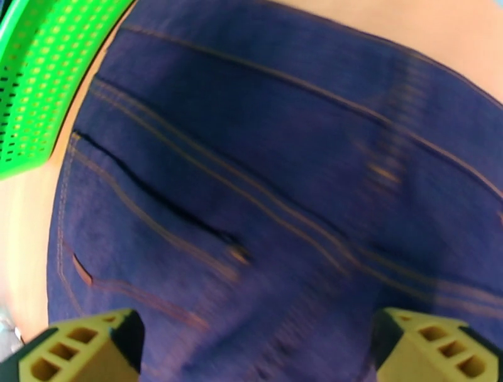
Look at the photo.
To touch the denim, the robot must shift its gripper 7 millimeters to the right, 41 millimeters up and 48 millimeters forward.
